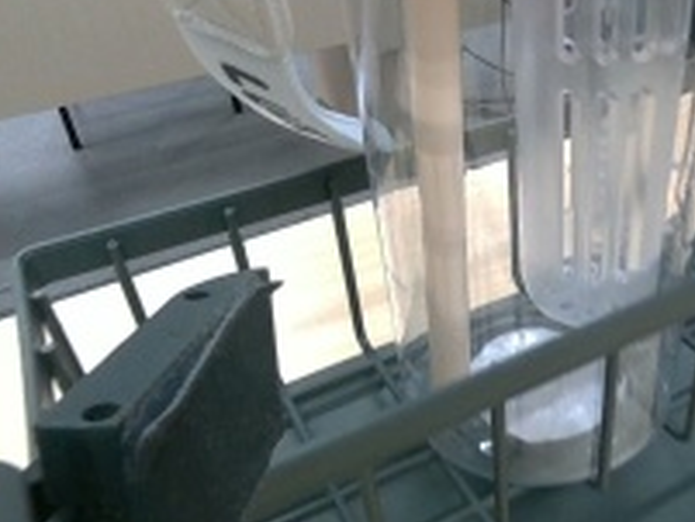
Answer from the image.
The range from the camera to the spot at (x=112, y=46) is 1507 millimeters.
The Euclidean distance from the spot at (x=39, y=229) to the spot at (x=178, y=340) measures 1821 millimeters.
The spot at (x=375, y=119) appears at a camera distance of 151 millimeters.
In this image, the depth of the spot at (x=178, y=340) is roughly 84 millimeters.
A straight line from the spot at (x=112, y=46) to the spot at (x=375, y=119) would be 1472 millimeters long.
The real-world distance between the spot at (x=437, y=77) and the spot at (x=392, y=12) is approximately 14 millimeters.
The spot at (x=295, y=471) lies at roughly 109 millimeters from the camera.
